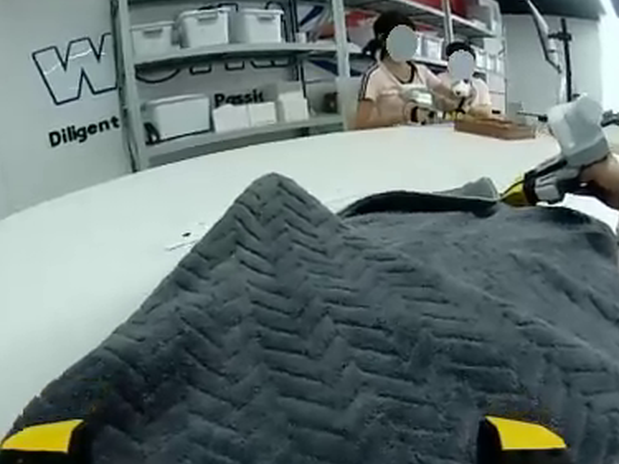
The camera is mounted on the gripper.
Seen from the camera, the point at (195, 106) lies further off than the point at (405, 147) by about one hundred twenty-four centimetres.
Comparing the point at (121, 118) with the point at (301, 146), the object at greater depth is the point at (121, 118).
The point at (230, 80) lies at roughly two hundred sixty-one centimetres from the camera.
